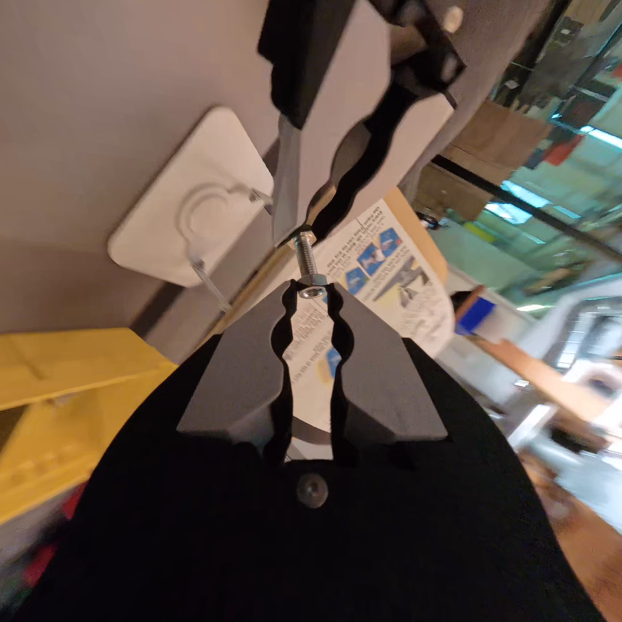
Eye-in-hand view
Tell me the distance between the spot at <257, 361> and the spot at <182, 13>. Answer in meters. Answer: 0.316 m.
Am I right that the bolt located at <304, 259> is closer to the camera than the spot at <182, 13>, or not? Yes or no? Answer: Yes.
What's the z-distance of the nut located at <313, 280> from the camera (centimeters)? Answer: 13.8 cm.
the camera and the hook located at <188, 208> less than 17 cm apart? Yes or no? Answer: No.
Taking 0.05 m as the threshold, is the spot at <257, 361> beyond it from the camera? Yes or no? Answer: Yes.
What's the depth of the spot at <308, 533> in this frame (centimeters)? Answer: 4.4 cm.
